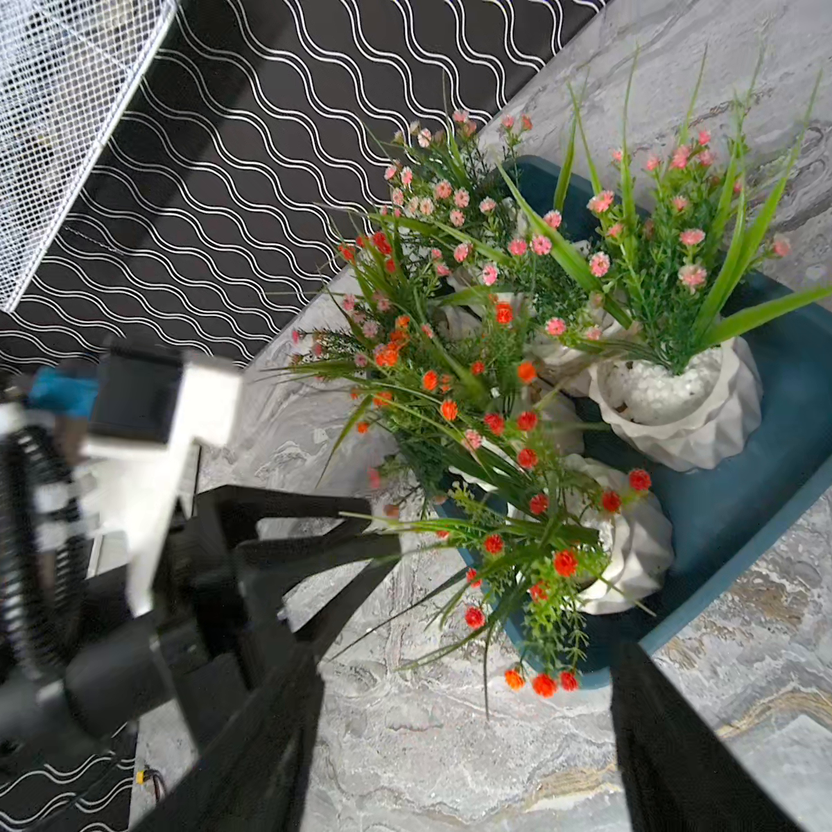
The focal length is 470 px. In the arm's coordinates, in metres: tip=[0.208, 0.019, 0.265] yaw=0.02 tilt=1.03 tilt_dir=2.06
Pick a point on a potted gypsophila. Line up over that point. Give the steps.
Potted gypsophila: at (568, 535)
Going straight down, the gripper lands at: (723, 641)
Gap right in the image ≈ -0.038 m
Gap up in the image ≈ 0.047 m
Image right, in the arm's axes = (cos(yaw), sin(yaw)) = (cos(0.02), sin(0.02)) = (1.000, 0.020)
Image up, in the arm's axes = (-sin(yaw), cos(yaw)) = (-0.020, 1.000)
Move = gap right × image right + gap up × image up = -0.038 × (1.000, 0.020) + 0.047 × (-0.020, 1.000) = (-0.039, 0.046) m
Goal = tip + move = (0.208, 0.019) + (-0.039, 0.046) = (0.169, 0.065) m
Distance to move = √((-0.039)² + 0.046²) = 0.060 m
Lined up to begin with (within 0.02 m)? 0.060 ≥ 0.02, so no
